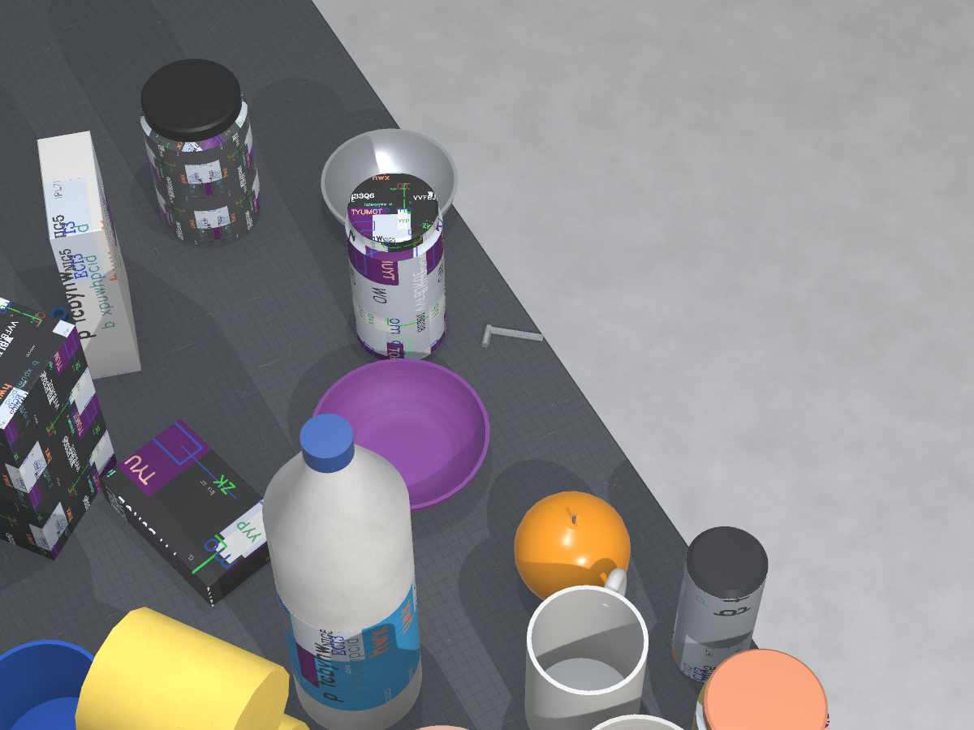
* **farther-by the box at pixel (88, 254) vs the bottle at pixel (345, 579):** 0.2 m
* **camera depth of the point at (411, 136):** 1.6 m
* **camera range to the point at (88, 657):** 1.3 m
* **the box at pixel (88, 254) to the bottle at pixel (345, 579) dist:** 0.4 m
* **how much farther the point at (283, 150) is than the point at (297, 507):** 0.5 m
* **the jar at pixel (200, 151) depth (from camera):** 1.5 m
